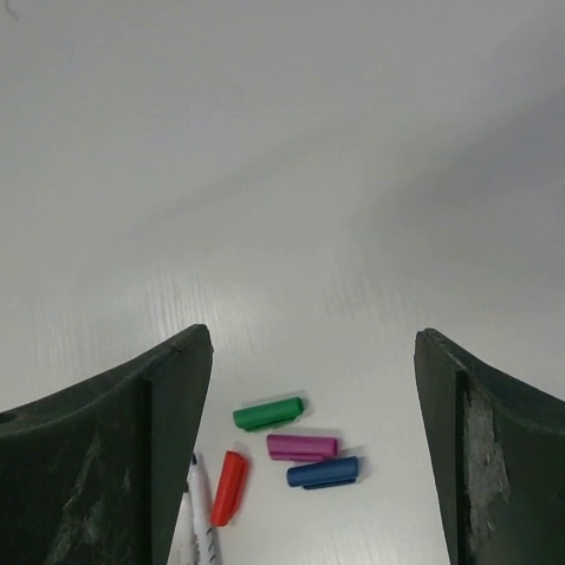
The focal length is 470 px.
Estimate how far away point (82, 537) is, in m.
0.073
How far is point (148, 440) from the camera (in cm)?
9.7
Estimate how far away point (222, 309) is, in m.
0.301
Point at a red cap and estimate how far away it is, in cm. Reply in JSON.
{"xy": [228, 486], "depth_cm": 27.1}
